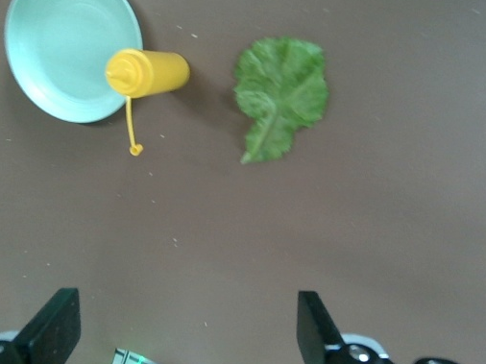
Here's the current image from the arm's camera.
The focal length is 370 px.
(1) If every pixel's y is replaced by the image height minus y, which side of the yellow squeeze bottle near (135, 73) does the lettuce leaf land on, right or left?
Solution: right
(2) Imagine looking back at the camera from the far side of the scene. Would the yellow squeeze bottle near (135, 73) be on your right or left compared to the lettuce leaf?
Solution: right
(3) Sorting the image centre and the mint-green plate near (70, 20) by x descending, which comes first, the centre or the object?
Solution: the centre
